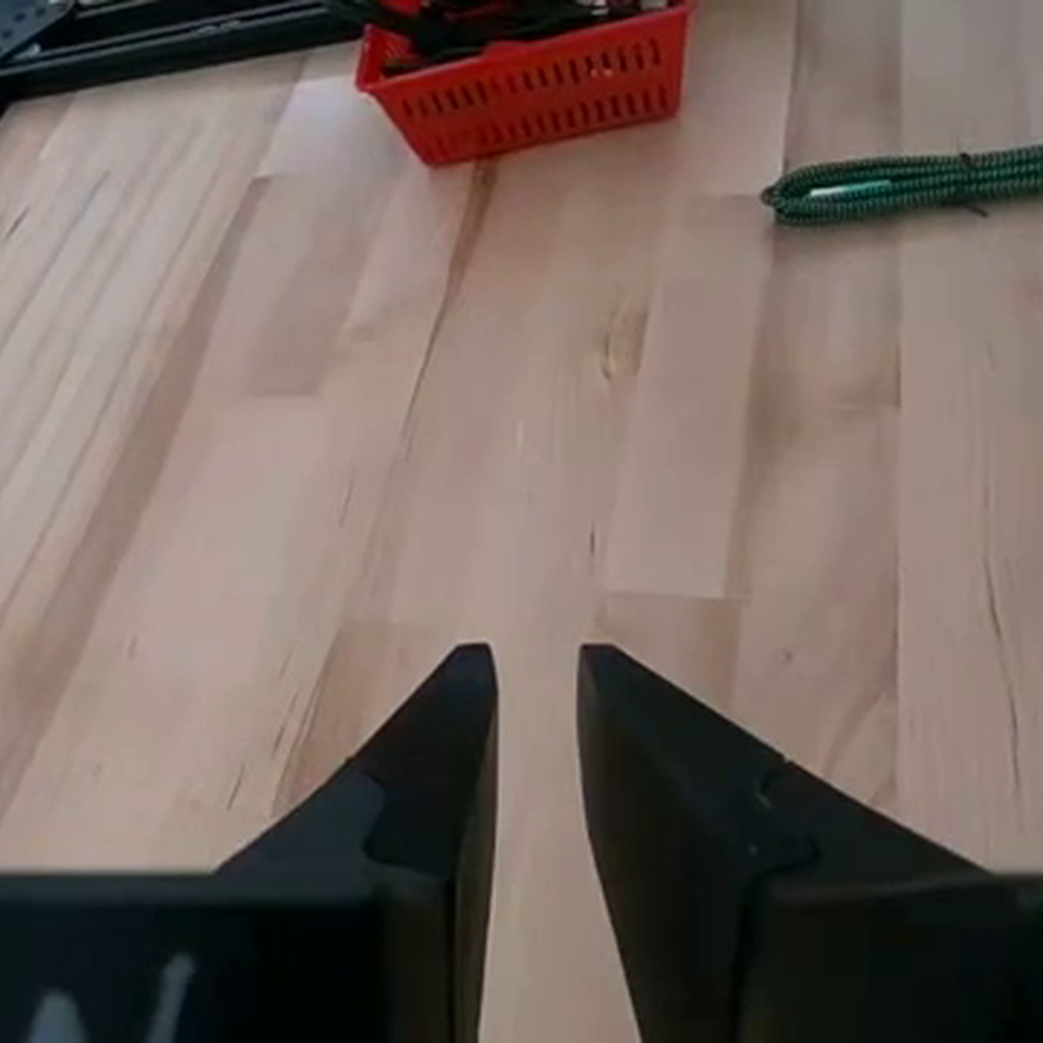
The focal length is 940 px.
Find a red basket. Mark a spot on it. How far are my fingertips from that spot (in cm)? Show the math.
Where the fingertips would meet: pixel (543, 695), depth ≈ 11.0 cm
Red basket: pixel (586, 82), depth ≈ 41.7 cm
Forward = object depth - fingertip depth = 41.7 - 11.0 = 30.7 cm
Right of the fingertips ≈ 4.8 cm
Down from the fingertips ≈ -21.9 cm
Distance = √(forward² + right² + down²) = √(30.7² + 4.8² + (-21.9)²) = 38.0 cm
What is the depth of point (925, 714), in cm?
26.7
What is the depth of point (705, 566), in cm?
31.3
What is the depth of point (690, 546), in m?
0.318
